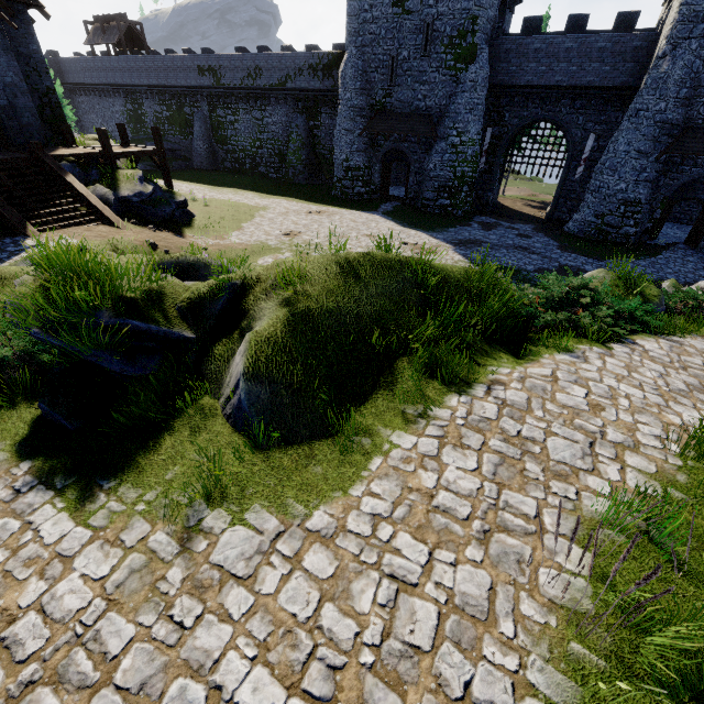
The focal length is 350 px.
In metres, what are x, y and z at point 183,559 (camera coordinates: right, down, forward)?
(-1.63, 2.00, 3.39)

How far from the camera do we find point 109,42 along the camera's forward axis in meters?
39.3

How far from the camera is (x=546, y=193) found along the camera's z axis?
50219mm

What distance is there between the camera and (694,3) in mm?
17969

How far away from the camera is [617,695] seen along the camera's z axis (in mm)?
2516

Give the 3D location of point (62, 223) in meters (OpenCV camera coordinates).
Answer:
(-11.52, -5.09, 13.98)

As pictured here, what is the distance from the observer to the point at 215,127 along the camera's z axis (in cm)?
3875

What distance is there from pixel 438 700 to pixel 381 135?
32445 millimetres

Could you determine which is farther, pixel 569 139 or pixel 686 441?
pixel 569 139

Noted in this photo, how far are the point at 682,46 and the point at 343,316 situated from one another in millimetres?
27063

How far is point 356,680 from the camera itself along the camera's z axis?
262 centimetres

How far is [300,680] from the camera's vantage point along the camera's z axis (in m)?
2.63

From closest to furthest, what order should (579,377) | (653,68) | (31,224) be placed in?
(579,377) → (31,224) → (653,68)

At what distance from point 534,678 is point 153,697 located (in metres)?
2.80

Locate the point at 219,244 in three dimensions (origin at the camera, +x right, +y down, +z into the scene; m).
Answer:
(-6.97, -5.64, 18.52)

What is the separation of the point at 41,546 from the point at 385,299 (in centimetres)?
550

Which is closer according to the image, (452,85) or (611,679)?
(611,679)

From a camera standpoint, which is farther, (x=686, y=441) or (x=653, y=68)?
(x=653, y=68)

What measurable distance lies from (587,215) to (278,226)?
20.6m

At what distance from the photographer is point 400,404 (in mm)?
5172

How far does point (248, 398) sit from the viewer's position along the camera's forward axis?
15.2 feet

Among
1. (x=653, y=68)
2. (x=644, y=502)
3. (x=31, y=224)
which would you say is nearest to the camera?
(x=644, y=502)

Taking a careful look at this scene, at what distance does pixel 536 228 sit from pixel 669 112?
859 cm
